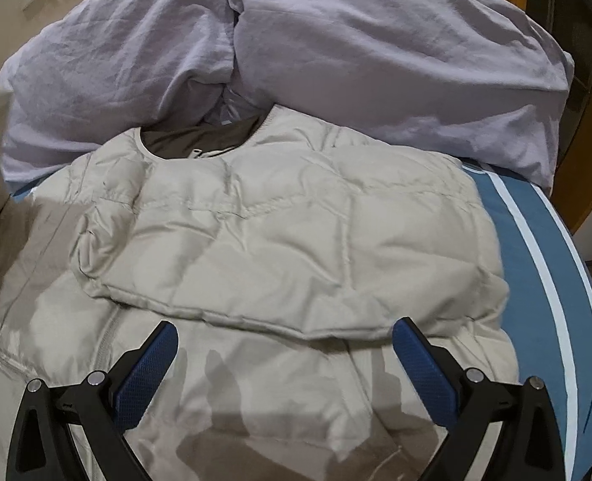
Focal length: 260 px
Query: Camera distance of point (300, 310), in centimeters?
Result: Maybe 11.8 cm.
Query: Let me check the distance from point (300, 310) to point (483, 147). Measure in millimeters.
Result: My estimate is 350 mm.
